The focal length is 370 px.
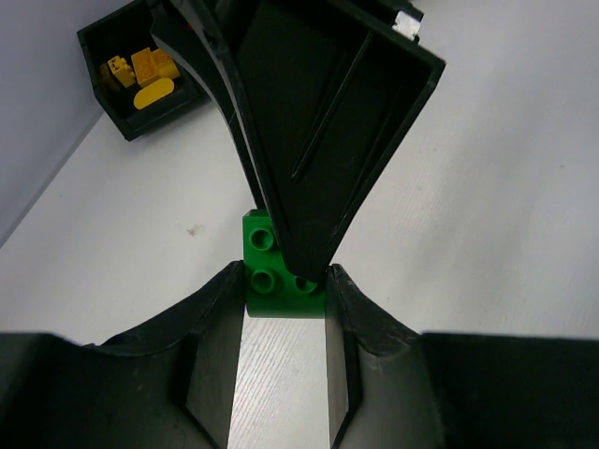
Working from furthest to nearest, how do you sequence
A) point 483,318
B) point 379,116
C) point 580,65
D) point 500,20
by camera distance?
point 500,20
point 580,65
point 483,318
point 379,116

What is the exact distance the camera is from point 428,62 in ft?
0.34

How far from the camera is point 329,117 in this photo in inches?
4.42

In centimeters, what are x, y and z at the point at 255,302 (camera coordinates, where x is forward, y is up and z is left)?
(13.6, -2.7, 1.5)

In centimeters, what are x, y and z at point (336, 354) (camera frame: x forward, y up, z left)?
(9.1, -3.1, -1.0)

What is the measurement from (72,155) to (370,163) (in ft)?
1.86

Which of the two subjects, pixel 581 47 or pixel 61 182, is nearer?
pixel 581 47

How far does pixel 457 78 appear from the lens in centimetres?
45.0

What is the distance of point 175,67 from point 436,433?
0.58 m

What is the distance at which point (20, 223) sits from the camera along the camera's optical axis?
0.53 meters

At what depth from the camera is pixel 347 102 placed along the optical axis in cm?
11.3

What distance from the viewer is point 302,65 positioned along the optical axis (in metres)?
0.11

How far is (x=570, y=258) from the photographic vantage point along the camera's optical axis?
1.158ft

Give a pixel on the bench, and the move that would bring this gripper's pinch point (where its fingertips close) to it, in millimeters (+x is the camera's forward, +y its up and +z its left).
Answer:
(487, 234), offset (229, 13, -205)

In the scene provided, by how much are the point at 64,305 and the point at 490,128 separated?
56.2cm

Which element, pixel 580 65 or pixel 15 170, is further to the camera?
pixel 15 170

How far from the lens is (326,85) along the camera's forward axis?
111 mm

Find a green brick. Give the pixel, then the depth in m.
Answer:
(266,271), 0.131 m

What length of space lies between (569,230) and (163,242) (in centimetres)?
45.2
